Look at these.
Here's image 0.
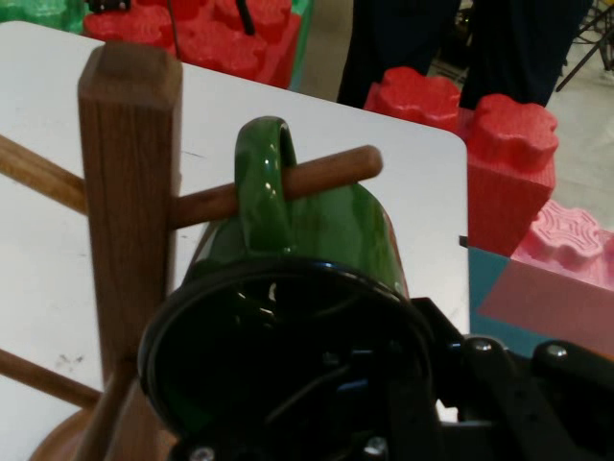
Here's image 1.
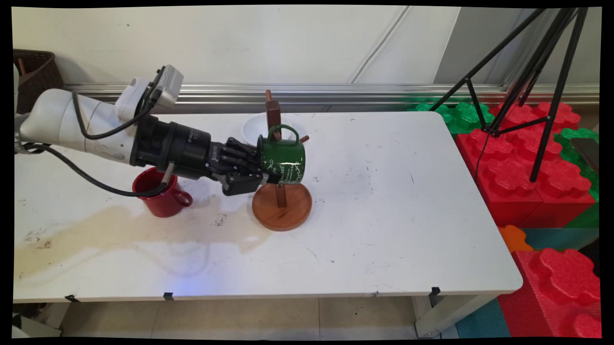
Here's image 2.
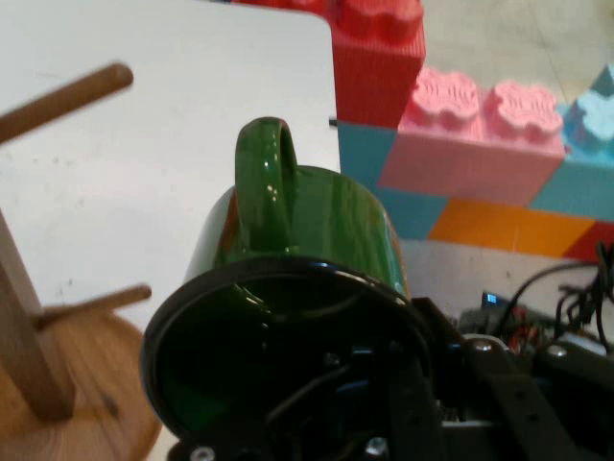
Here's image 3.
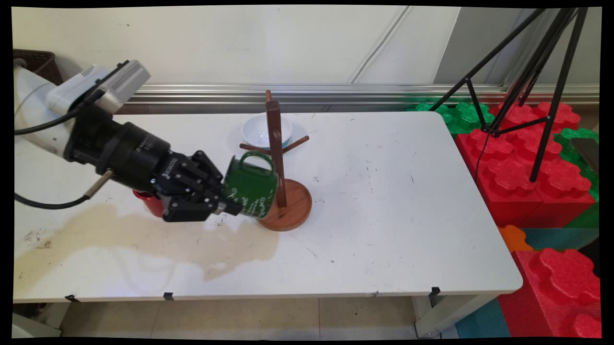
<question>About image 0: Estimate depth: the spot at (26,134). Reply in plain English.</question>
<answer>22.6 inches.</answer>
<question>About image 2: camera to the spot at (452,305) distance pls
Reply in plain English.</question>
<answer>44.7 inches.</answer>
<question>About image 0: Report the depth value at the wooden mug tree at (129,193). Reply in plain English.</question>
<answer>5.9 inches, roughly.</answer>
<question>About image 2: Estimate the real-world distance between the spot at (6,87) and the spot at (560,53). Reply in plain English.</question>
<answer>approx 63.7 inches</answer>
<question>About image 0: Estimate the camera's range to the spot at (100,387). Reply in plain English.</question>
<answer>16.3 inches or so.</answer>
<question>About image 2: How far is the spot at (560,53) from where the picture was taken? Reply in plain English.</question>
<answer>Somewhere near 68.5 inches.</answer>
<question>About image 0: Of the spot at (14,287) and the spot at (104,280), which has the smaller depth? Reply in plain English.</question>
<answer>The spot at (104,280) is the nearer one.</answer>
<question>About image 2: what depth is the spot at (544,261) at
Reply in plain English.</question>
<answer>The depth is 48.6 inches.</answer>
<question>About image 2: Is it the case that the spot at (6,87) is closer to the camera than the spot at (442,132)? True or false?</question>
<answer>true</answer>
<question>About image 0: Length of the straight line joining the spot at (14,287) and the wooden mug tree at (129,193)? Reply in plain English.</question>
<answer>Best guess: 14.2 inches.</answer>
